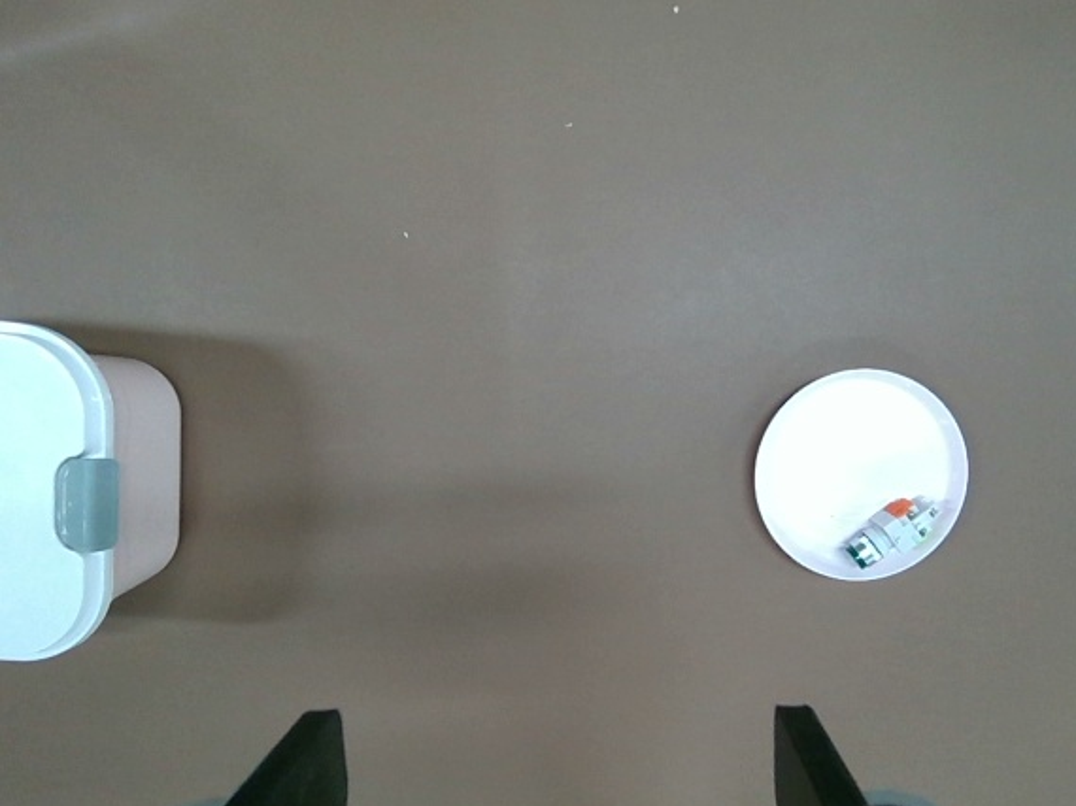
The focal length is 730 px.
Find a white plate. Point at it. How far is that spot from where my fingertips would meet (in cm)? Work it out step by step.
Where the fingertips would meet: pixel (560, 721), depth ≈ 16.4 cm
White plate: pixel (861, 438), depth ≈ 64.1 cm
Ahead = object depth - fingertip depth = 64.1 - 16.4 = 47.7 cm
Right of the fingertips ≈ 23.4 cm
Down from the fingertips ≈ -7.5 cm
Total distance = √(ahead² + right² + down²) = √(47.7² + 23.4² + (-7.5)²) = 53.7 cm
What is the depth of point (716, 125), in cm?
61.5
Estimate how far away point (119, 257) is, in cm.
62.8
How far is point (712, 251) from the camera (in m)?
0.627
